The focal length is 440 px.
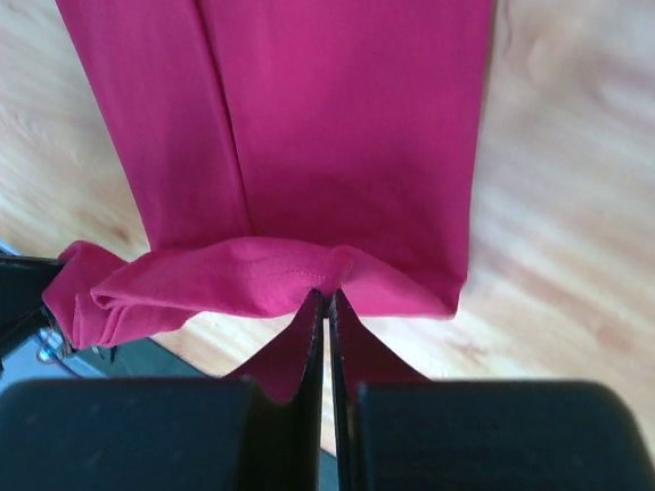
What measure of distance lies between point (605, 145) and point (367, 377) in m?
0.151

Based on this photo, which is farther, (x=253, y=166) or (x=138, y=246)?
(x=138, y=246)

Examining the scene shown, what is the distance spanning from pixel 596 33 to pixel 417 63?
0.063 meters

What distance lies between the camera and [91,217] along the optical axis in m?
0.342

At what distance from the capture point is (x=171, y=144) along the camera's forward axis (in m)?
0.256

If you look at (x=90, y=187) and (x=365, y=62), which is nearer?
(x=365, y=62)

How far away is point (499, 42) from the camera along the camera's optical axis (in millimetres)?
164

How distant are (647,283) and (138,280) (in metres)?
0.227

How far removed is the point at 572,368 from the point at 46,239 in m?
0.419

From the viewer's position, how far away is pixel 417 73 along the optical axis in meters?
0.179

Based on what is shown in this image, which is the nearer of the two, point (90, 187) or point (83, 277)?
point (83, 277)

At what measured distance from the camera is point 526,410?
0.107 feet

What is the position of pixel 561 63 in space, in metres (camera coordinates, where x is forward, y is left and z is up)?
(0.160, -0.086, 0.067)

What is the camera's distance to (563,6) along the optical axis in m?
0.149

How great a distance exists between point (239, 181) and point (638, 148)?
0.621 ft

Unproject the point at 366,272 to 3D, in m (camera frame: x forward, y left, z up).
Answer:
(0.185, -0.016, -0.011)

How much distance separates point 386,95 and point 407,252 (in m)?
0.080

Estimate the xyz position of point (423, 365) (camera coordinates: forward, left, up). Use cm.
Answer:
(28.4, -6.1, -7.7)

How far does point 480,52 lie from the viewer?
0.166m

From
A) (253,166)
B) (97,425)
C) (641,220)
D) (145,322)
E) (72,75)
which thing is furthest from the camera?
(72,75)

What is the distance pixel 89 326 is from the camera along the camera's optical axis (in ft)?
0.693

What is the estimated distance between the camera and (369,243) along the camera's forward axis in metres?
0.233

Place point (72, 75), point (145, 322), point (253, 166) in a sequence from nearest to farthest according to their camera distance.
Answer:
point (145, 322)
point (253, 166)
point (72, 75)
